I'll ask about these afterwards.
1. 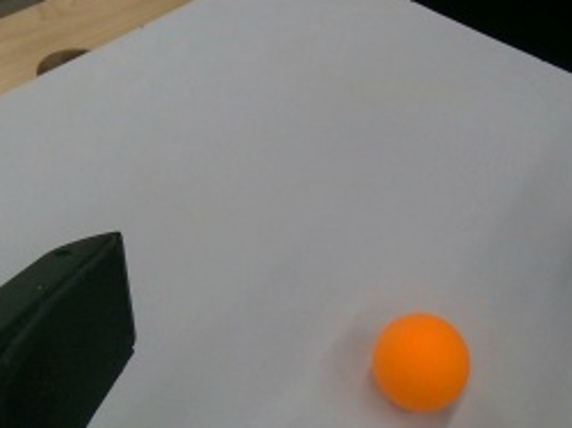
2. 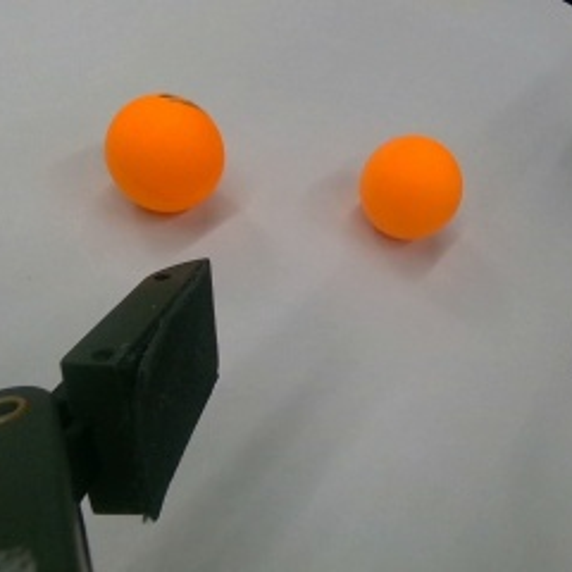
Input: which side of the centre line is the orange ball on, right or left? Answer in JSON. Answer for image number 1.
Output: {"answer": "right"}
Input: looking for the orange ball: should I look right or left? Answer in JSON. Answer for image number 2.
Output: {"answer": "left"}
